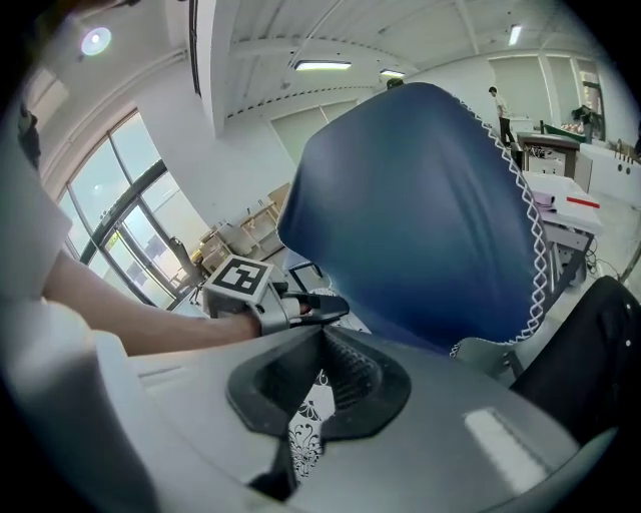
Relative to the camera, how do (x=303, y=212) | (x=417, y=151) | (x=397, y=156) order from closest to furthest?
(x=417, y=151), (x=397, y=156), (x=303, y=212)

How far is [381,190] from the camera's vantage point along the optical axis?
0.567ft

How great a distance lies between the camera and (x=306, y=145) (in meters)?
0.250

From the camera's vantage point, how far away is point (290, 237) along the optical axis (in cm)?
37.1

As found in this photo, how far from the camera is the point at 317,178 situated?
0.258 meters

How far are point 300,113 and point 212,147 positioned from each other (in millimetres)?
2281

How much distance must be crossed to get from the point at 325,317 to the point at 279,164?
3.716 metres

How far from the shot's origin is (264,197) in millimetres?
3121

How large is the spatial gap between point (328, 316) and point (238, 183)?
3485 mm

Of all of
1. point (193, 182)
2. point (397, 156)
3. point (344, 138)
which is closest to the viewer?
point (397, 156)

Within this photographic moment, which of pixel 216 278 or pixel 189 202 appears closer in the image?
pixel 216 278

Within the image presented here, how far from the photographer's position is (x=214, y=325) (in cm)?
12.4

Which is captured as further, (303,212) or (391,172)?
(303,212)

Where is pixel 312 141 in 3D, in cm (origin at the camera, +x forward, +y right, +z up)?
(23.3, -1.8, 19.9)

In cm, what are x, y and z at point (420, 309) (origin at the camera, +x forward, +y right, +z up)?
(20.2, 14.9, -8.6)

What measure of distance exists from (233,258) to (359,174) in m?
0.204

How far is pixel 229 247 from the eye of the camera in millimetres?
2721

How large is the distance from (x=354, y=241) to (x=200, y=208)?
3506mm

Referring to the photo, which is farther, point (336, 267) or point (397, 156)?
point (336, 267)

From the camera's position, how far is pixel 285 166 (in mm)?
3172

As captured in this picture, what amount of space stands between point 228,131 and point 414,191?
387.1 centimetres

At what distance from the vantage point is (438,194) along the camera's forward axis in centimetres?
11.6

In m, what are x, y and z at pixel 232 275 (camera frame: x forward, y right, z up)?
(0.161, -0.106, -0.026)
